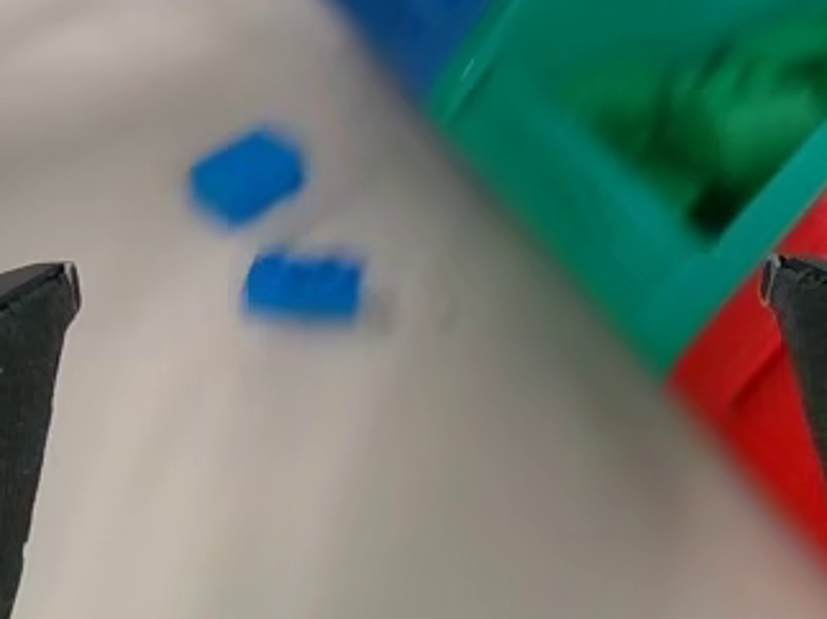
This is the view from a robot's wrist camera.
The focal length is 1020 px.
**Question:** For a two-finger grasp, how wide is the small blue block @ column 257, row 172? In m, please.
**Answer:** 0.024 m

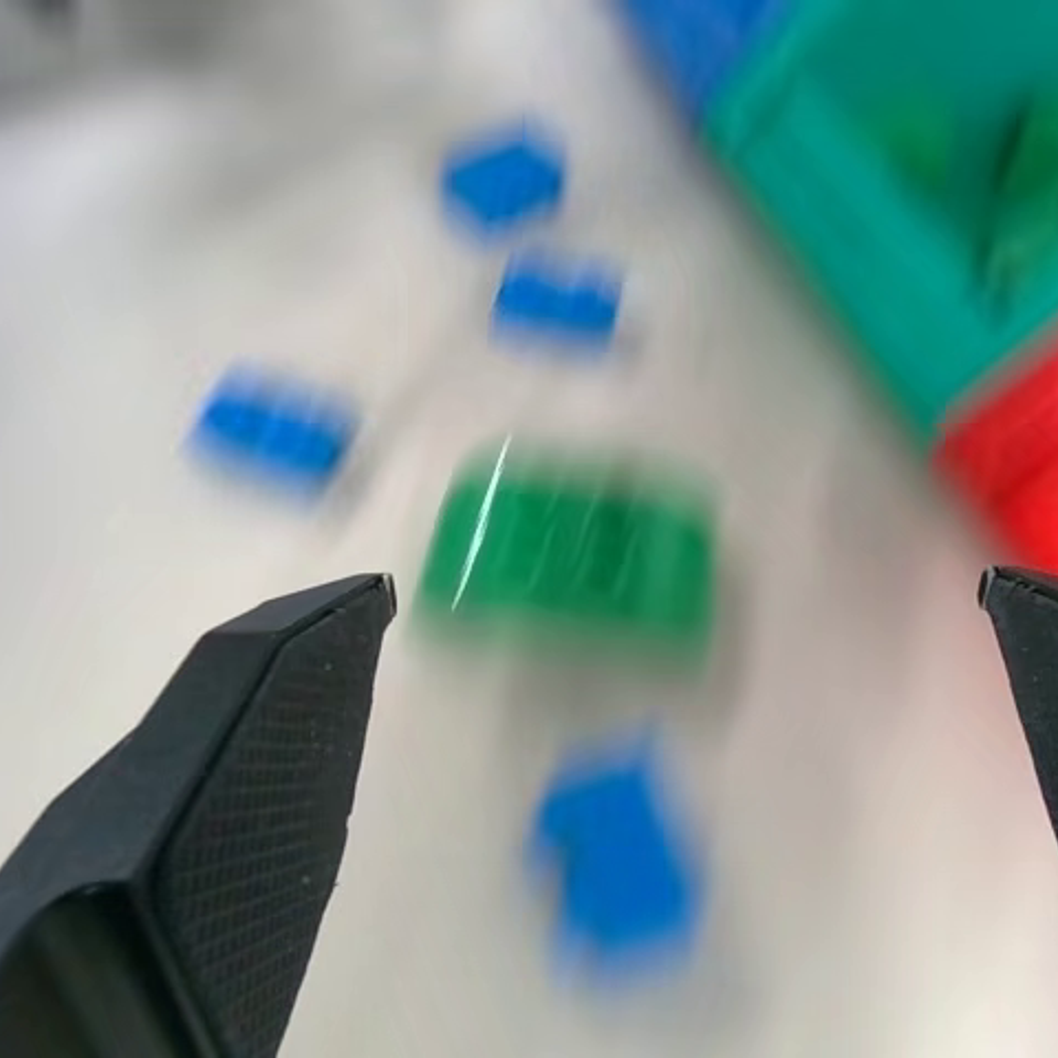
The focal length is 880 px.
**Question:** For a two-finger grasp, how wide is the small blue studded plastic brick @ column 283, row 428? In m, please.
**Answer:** 0.034 m

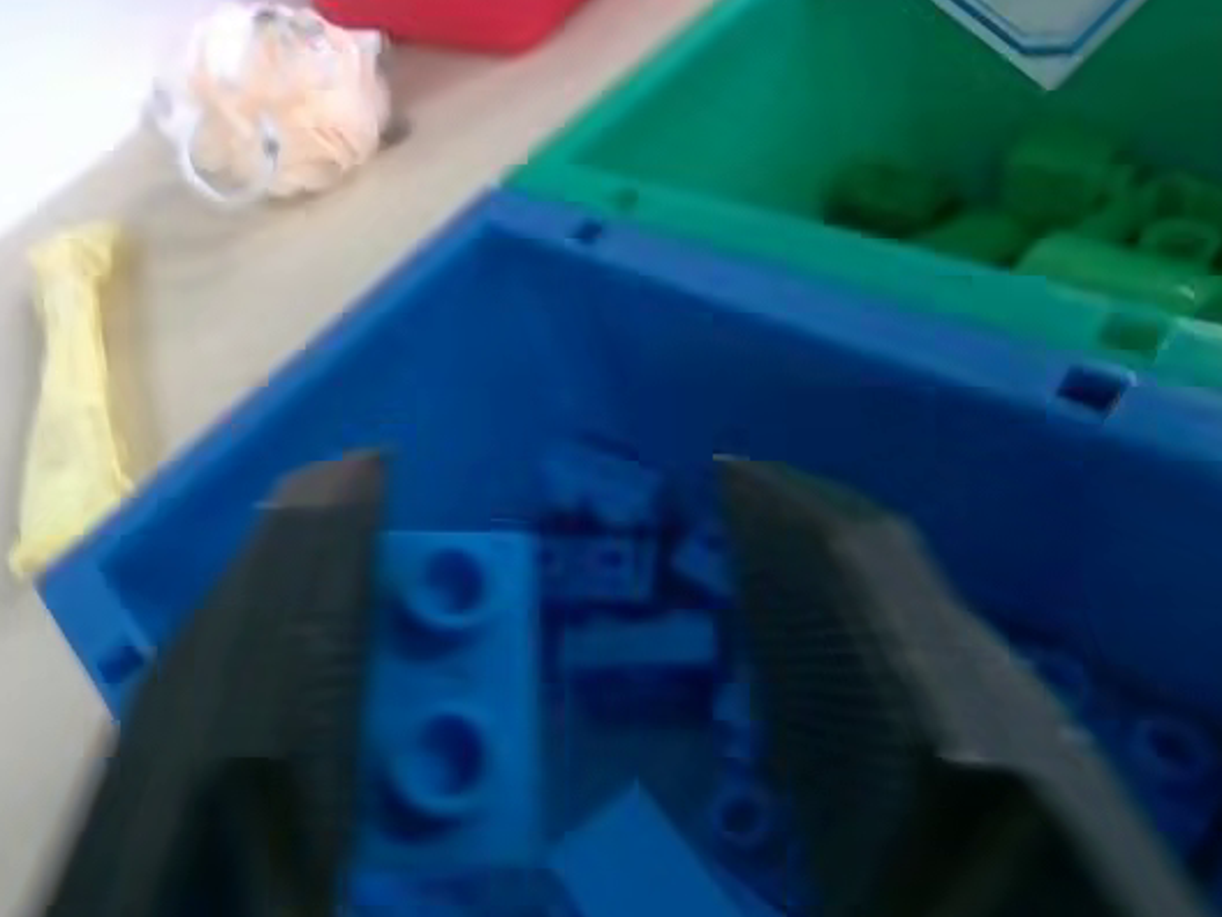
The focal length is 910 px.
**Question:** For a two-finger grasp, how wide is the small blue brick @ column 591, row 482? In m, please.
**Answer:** 0.017 m

